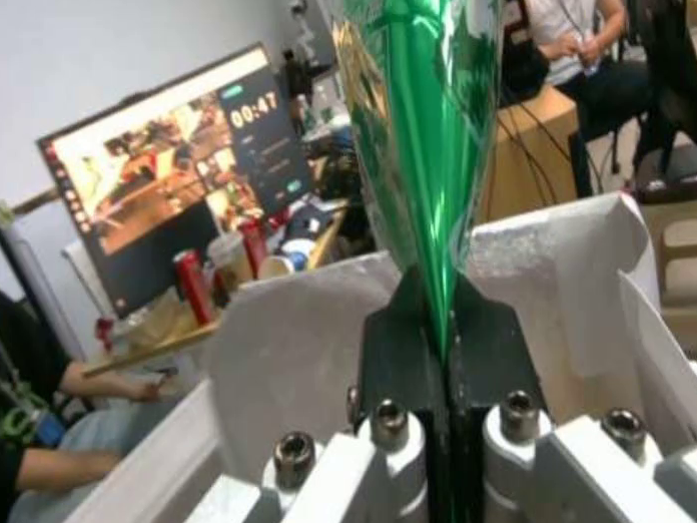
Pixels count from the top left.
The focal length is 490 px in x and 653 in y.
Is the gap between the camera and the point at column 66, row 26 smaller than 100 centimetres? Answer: no
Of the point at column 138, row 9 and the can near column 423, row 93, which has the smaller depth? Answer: the can near column 423, row 93
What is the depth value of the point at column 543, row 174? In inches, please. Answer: roughly 56.6 inches
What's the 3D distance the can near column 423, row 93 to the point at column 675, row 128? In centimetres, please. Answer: roughly 177.5 centimetres
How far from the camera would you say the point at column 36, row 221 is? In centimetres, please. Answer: roughly 258.4 centimetres
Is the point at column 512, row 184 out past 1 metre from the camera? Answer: yes
